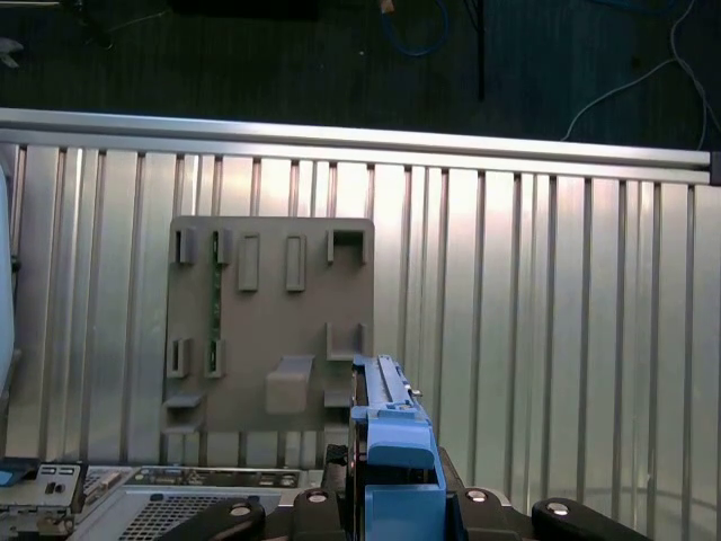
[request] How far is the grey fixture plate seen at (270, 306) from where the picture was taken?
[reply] 17.5 in
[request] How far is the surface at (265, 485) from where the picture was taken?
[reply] 16.0 in
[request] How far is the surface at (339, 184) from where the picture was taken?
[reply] 18.5 in
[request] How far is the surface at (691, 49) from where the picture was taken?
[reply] 54.8 in
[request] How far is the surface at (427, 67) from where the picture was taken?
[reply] 52.3 in
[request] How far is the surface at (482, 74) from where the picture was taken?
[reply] 52.3 in
